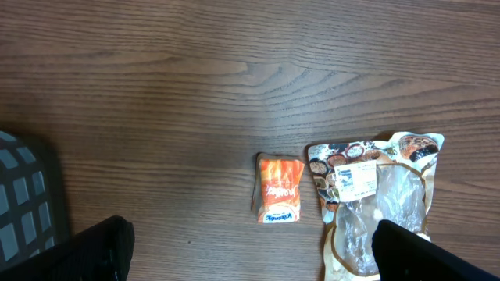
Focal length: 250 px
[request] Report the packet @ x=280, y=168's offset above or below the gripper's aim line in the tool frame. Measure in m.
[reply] 0.077 down
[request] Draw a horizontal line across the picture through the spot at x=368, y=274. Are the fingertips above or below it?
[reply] above
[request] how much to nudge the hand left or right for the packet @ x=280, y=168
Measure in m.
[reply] 0.032 to the right
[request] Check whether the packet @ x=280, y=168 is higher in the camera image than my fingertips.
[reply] yes
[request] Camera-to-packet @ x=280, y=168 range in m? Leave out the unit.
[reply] 0.277
